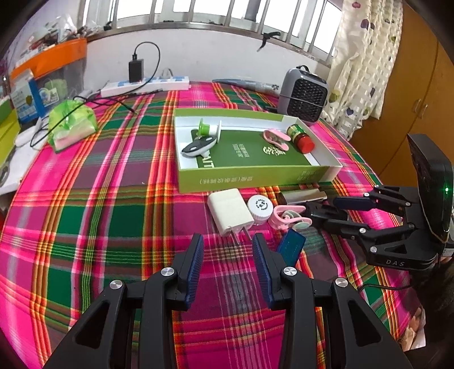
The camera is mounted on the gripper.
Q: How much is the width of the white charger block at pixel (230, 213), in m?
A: The width across the white charger block at pixel (230, 213) works out to 0.033 m.
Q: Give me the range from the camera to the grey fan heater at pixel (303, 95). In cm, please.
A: Measured from the camera, the grey fan heater at pixel (303, 95) is 31.3 cm away.
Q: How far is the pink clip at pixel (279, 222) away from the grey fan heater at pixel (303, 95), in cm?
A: The segment joining the pink clip at pixel (279, 222) and the grey fan heater at pixel (303, 95) has a length of 30.6 cm.
